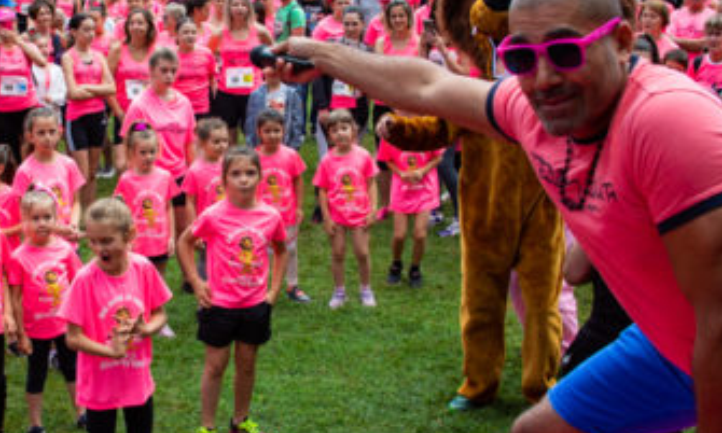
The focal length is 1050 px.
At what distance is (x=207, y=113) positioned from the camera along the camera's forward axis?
995cm

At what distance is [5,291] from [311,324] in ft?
8.51

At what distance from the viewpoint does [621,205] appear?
7.96ft

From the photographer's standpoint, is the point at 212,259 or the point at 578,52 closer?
the point at 578,52

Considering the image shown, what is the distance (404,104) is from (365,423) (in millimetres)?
3135

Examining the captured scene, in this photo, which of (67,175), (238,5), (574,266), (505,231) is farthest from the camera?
(238,5)

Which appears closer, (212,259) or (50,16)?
(212,259)

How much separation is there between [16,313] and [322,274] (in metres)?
3.46

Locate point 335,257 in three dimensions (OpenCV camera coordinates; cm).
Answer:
(-20, 31, 794)

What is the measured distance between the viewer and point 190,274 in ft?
18.4

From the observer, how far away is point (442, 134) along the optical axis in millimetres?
4910

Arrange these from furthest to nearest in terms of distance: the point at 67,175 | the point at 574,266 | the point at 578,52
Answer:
the point at 67,175, the point at 574,266, the point at 578,52

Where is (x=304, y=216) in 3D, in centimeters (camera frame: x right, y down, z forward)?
(-56, 0, 1037)

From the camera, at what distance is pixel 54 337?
5735 millimetres

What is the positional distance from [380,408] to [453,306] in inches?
72.9

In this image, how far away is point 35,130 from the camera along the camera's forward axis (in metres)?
6.70

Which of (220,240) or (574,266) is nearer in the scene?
(574,266)

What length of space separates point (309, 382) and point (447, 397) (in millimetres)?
861

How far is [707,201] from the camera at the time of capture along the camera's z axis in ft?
7.16

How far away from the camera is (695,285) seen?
2.23 metres

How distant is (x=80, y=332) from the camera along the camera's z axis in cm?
456

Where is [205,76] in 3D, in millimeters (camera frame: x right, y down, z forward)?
(-1446, -1305, 9695)

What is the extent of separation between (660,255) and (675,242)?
187mm
